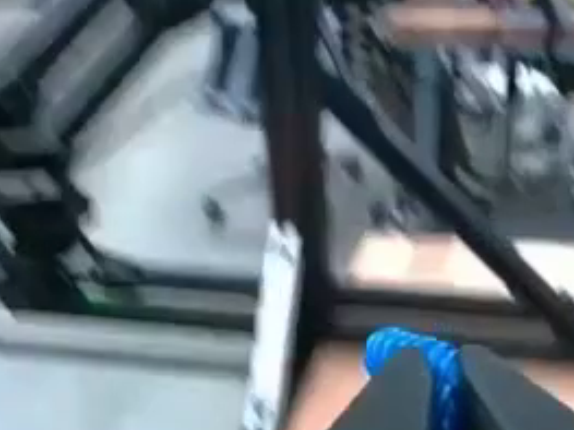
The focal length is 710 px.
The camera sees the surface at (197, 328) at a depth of 63.1 centimeters.
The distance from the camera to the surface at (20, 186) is 58.4 centimeters.
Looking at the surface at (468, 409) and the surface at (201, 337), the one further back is the surface at (201, 337).
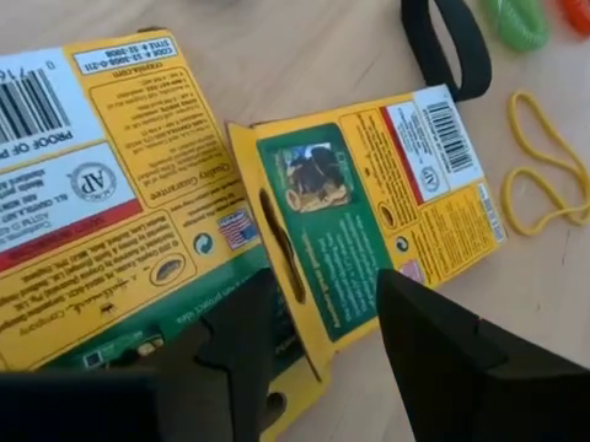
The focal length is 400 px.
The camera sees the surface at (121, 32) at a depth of 10.7 centimeters.
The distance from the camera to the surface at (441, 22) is 17.6 centimeters.
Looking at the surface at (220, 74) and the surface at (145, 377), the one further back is the surface at (220, 74).
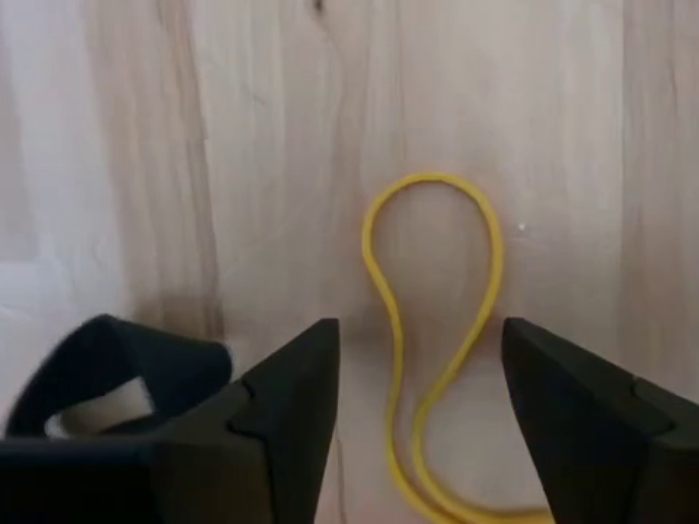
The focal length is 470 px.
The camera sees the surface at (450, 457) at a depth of 11.4 centimeters.
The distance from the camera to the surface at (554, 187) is 10.1 centimeters.
